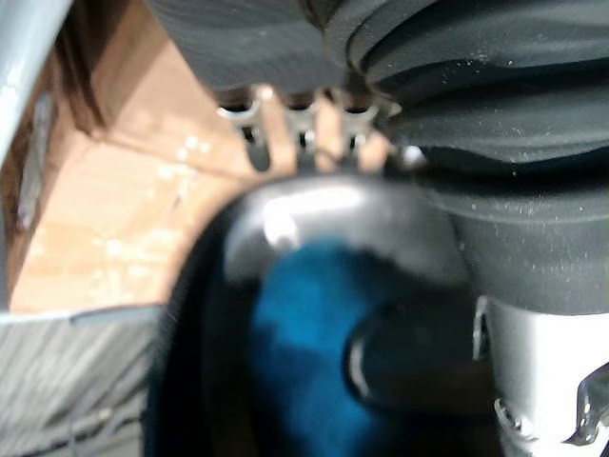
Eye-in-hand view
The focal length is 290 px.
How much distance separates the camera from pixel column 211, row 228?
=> ~14.4 cm
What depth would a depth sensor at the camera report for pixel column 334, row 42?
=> ~6.4 cm
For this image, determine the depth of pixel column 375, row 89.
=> ~7.1 cm
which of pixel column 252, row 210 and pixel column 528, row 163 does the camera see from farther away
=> pixel column 252, row 210
